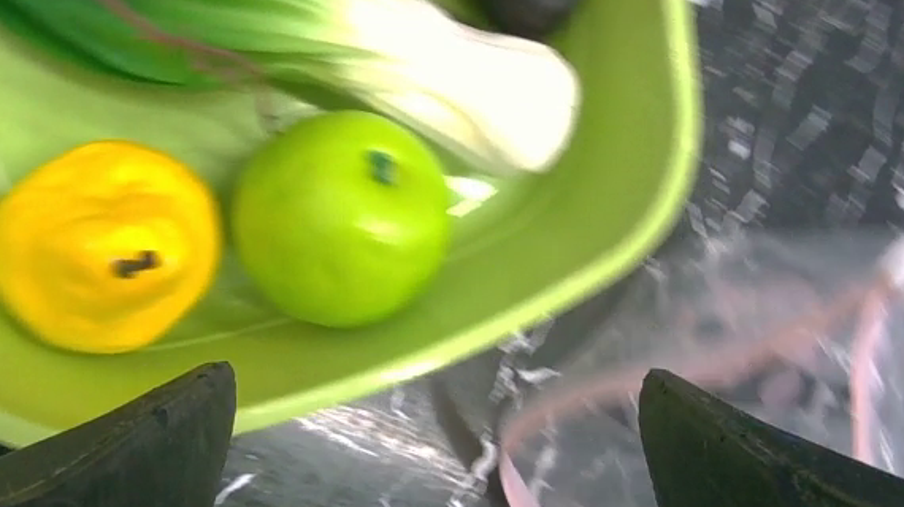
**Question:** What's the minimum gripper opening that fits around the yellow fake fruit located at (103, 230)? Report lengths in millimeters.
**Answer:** 72 millimeters.

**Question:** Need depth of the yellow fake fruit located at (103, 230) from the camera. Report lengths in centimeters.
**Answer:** 20.7 centimeters.

